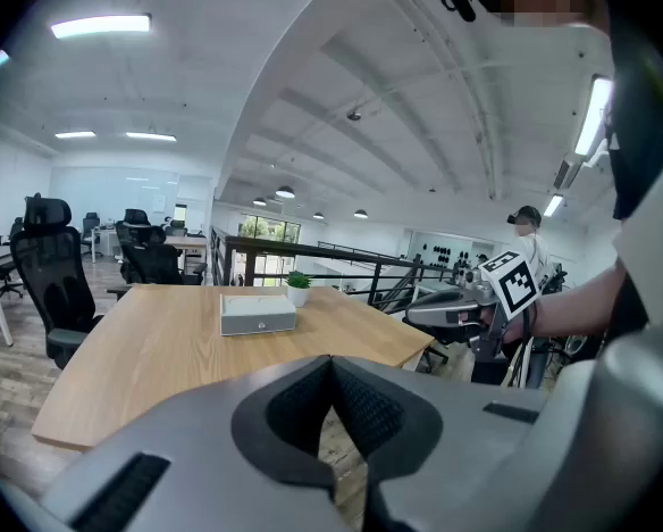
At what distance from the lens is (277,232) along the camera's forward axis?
6.291 meters

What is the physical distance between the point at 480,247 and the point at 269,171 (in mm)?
7640

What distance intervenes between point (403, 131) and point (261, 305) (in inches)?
164.89

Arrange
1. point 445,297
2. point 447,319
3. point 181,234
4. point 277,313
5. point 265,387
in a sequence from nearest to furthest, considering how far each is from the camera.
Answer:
point 265,387 → point 447,319 → point 445,297 → point 277,313 → point 181,234

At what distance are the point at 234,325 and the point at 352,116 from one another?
9.136 ft

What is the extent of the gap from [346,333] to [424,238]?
6.192m

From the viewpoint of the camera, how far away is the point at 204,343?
39.0cm

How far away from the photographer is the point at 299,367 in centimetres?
8.6

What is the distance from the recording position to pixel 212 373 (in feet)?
0.992

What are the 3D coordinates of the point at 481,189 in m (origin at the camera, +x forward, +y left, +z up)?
(3.880, -4.427, 2.323)

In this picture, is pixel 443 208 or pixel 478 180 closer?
pixel 478 180

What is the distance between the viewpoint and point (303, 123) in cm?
323.4

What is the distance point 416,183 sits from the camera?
5059mm

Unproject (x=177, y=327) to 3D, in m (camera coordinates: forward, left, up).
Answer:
(0.412, 0.484, -0.189)

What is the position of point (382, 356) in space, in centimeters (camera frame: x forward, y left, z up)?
(50.7, -16.6, -29.6)

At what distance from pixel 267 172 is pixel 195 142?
250.3 centimetres

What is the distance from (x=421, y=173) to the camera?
172.03 inches

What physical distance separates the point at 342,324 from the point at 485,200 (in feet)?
20.924

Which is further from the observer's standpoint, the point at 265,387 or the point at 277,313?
the point at 277,313

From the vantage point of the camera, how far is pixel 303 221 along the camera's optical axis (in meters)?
6.479

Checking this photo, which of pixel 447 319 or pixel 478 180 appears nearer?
pixel 447 319

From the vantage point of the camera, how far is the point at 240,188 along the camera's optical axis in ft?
19.189

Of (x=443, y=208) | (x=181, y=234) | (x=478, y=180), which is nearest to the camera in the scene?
(x=181, y=234)
